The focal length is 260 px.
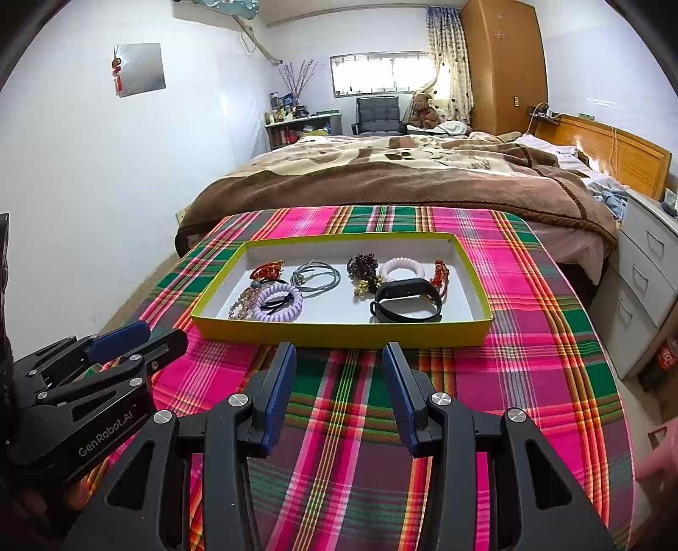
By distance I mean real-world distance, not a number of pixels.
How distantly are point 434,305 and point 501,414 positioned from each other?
5.01 inches

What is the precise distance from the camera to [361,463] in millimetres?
143

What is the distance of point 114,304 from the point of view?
3.420 ft

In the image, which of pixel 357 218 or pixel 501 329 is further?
pixel 357 218

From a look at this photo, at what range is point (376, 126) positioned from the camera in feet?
7.65

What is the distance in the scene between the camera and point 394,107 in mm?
2258

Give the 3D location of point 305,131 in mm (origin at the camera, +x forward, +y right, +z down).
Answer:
(2419, -336, -1630)

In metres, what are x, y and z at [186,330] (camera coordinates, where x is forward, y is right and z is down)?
(0.261, -0.172, 0.053)

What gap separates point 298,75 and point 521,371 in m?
3.31

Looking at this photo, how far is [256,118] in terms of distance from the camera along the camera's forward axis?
2.18 meters

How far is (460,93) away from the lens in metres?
1.97

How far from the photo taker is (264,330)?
22.0 centimetres

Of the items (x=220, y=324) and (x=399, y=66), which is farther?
(x=399, y=66)

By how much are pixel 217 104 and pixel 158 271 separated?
143.8 cm

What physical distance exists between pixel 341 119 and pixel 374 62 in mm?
837

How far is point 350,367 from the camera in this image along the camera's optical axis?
20.9 centimetres

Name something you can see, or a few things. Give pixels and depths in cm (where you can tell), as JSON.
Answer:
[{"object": "tabletop", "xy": [530, 360], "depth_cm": 17.8}, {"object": "lilac spiral hair tie", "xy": [278, 303]}, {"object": "shallow yellow-rimmed cardboard tray", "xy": [339, 335], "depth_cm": 21.1}, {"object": "black wristband", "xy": [405, 301], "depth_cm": 25.9}]

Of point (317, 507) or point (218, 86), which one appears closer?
point (317, 507)
